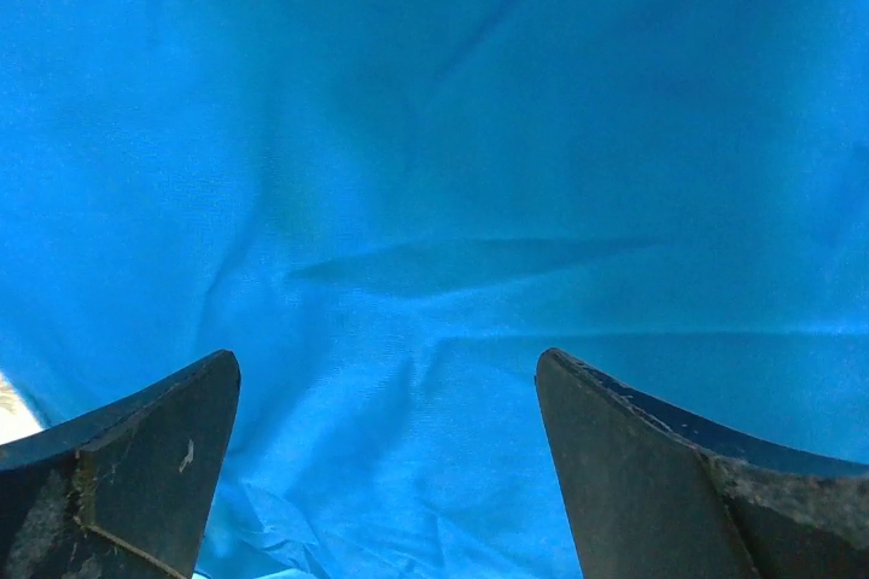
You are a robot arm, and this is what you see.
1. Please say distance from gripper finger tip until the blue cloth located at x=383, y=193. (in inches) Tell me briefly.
The separation between the fingertips and the blue cloth located at x=383, y=193 measures 2.3 in.
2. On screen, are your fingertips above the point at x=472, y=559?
Yes.
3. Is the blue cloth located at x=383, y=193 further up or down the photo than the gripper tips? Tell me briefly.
In the photo, the blue cloth located at x=383, y=193 appears further up.
